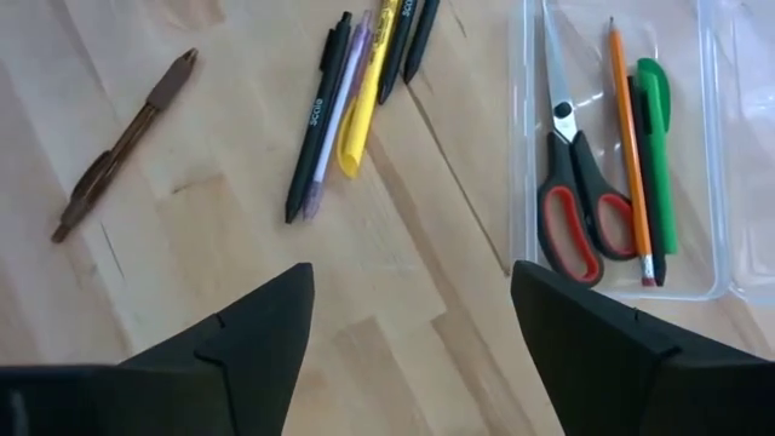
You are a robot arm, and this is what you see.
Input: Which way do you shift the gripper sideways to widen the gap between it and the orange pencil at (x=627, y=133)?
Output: Left
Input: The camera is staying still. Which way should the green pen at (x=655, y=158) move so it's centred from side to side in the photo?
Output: Left
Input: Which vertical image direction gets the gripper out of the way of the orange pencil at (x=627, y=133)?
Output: Down
